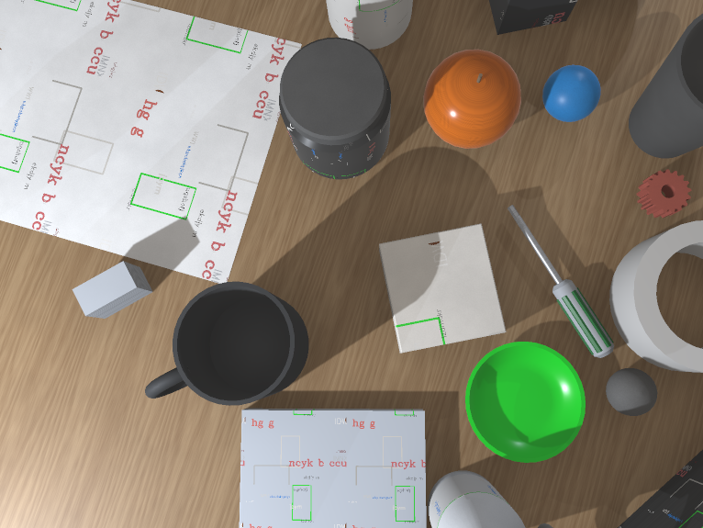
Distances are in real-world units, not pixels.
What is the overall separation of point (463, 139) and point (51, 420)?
38.3 cm

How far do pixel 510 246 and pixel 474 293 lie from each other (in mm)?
60

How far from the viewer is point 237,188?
52.6 centimetres

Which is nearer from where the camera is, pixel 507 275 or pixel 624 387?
pixel 624 387

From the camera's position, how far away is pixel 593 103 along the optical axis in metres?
0.49

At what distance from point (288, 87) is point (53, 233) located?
0.24 meters

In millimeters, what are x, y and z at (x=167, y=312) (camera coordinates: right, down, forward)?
(-146, 39, 514)

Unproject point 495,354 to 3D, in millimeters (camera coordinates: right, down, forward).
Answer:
(107, 68, 484)

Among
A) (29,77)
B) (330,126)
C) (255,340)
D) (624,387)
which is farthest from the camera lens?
(29,77)

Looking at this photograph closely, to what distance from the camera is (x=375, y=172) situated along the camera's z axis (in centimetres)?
52.4

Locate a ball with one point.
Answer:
[571, 93]

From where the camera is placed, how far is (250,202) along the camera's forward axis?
0.52 m

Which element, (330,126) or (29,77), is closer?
(330,126)

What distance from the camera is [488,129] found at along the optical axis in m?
0.47

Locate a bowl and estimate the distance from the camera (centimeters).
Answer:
[525, 401], 49.0 centimeters

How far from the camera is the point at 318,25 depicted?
0.54 metres

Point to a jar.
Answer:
[336,107]

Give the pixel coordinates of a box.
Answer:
[441, 288]

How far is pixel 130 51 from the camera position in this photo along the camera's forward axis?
1.793ft

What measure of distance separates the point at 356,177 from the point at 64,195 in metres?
0.24

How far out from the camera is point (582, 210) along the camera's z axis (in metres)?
0.51
